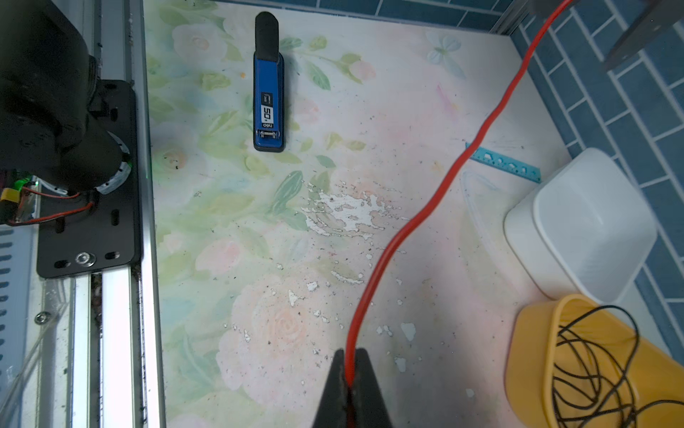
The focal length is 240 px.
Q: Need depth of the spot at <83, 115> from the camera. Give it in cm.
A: 16.6cm
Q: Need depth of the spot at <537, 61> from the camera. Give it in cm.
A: 55.2cm
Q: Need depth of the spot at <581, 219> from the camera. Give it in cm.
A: 43.3cm
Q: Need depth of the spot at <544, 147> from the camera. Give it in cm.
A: 46.9cm
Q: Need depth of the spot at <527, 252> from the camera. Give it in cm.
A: 34.2cm
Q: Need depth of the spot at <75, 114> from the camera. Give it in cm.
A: 15.7cm
